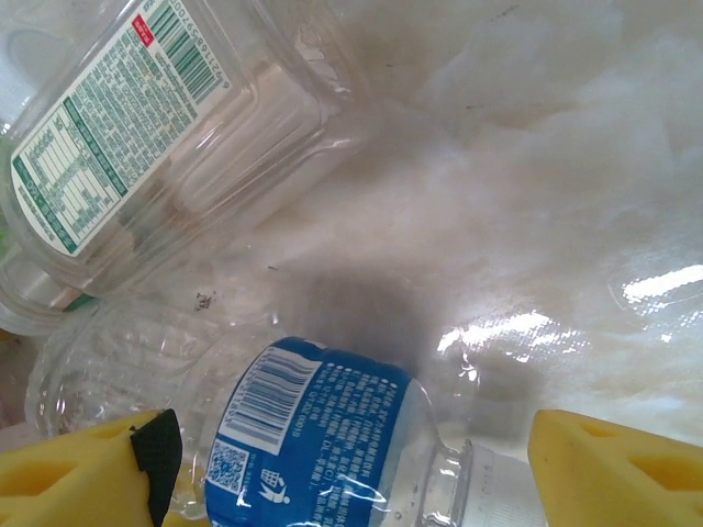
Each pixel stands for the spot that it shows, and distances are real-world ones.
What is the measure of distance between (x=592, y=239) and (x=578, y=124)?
0.107 ft

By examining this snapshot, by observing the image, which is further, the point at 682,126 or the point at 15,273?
the point at 15,273

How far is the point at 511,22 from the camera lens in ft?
0.378

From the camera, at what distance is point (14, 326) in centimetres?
15.9

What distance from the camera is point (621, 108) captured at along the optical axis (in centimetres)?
11.2

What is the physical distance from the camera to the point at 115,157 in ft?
0.335

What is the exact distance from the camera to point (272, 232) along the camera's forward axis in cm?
16.1

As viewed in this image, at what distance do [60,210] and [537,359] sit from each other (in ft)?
0.479

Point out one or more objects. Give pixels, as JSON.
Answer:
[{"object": "blue-labelled clear bottle", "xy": [330, 439]}]

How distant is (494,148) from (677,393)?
3.58 inches

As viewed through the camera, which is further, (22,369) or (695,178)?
(22,369)

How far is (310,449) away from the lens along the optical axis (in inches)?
4.28

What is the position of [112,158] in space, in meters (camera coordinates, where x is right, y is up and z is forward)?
(-0.057, 0.026, 0.102)

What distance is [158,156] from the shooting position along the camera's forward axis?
0.102 metres

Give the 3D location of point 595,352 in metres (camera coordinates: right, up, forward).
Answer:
(0.075, -0.026, 0.132)

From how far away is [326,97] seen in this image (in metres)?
0.139

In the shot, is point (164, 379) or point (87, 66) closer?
point (87, 66)

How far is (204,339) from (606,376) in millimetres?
154
